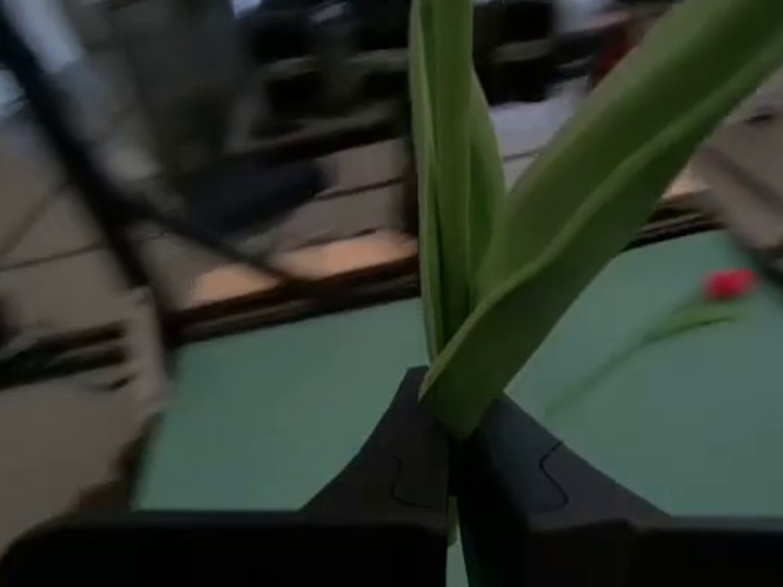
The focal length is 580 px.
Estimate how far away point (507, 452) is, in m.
0.072
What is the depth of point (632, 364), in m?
0.596
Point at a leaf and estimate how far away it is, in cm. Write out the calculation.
Position in the image: (584, 198)
Edges: (555, 137), (647, 214)
Apparent size = √((647 − 555)² + (214 − 137)²) = 120 px
Actual size ≈ 1.6 cm
Distance = focal length × actual size ÷ apparent size = 580 × 1.6 ÷ 120 = 7.7 cm
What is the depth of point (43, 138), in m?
0.577
